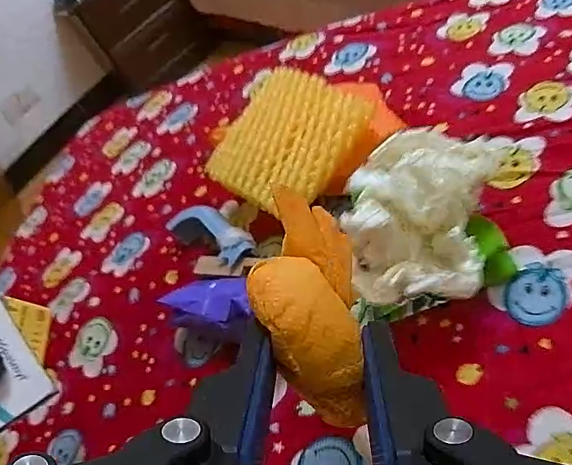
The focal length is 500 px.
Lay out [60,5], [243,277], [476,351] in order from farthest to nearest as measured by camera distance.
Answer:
1. [60,5]
2. [243,277]
3. [476,351]

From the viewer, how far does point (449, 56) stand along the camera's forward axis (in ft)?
1.003

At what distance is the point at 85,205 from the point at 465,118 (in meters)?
0.312

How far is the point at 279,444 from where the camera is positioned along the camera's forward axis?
0.634 feet

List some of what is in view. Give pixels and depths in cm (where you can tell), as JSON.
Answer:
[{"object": "crumpled white tissue", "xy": [416, 217], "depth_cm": 17.7}, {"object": "orange wrapper", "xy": [314, 324], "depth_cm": 11.2}, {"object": "purple wrapper", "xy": [207, 303], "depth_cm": 23.2}, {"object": "yellow card", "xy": [28, 324]}, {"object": "blue scrap", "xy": [207, 230], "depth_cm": 29.4}, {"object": "yellow foam net", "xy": [289, 136]}]

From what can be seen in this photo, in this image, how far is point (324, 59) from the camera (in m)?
0.375

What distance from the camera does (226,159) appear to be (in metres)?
0.277

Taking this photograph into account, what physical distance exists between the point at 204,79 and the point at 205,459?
421 millimetres

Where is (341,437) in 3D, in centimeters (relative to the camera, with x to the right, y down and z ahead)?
(2.1, 8.0, 18.5)

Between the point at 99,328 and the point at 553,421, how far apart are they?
0.253 m

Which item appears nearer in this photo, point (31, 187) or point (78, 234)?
point (78, 234)

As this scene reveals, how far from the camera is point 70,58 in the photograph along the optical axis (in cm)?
194.9

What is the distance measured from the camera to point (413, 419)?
3.27 inches

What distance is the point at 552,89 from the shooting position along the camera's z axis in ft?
0.797

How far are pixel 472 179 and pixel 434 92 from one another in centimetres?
12.5

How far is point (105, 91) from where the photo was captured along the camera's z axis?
6.892 ft

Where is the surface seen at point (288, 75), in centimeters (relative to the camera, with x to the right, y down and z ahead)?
(0.1, -8.9, 28.0)

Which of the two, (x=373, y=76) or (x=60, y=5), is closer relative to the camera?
(x=373, y=76)
